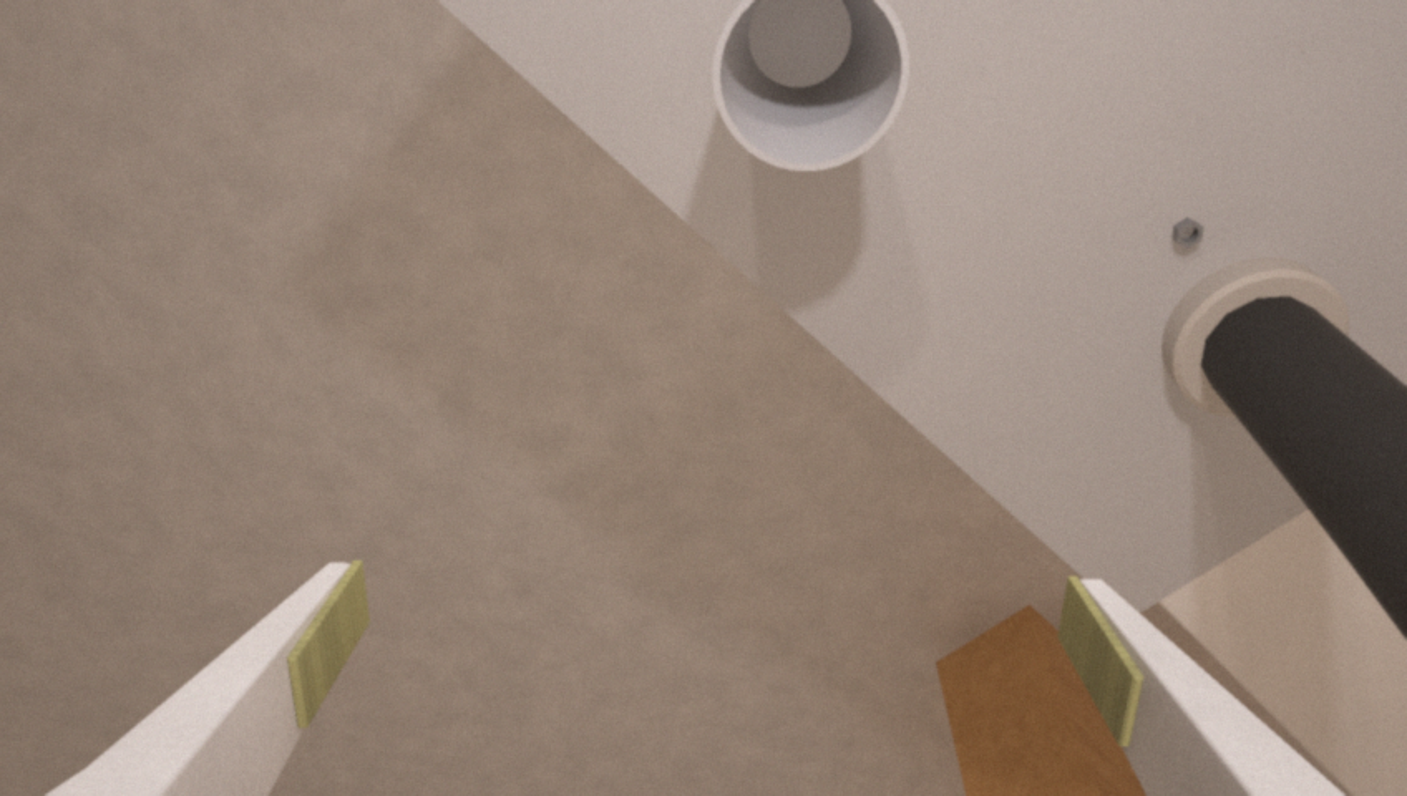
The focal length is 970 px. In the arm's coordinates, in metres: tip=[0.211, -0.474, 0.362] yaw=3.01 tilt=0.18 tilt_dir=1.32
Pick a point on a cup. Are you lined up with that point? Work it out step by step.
Cup: at (810, 78)
Where the gripper would land: (733, 115)
Offset right in the image ≈ 0.037 m
Offset up in the image ≈ -0.002 m
Image right, in the arm's axes = (cos(yaw), sin(yaw)) = (cos(3.01), sin(3.01)) = (-0.991, 0.131)
Image up, in the arm's axes = (-sin(yaw), cos(yaw)) = (-0.131, -0.991)
Move = offset right * image right + offset up * image up = 0.037 * (-0.991, 0.131) + (-0.002) * (-0.131, -0.991) = (-0.036, 0.007) m
New position = tip + move = (0.211, -0.474) + (-0.036, 0.007) = (0.175, -0.467) m
Length of the move = sqrt((-0.036)^2 + 0.007^2) = 0.037 m
Lined up (within 0.02 m)? 0.037 >= 0.02, so no
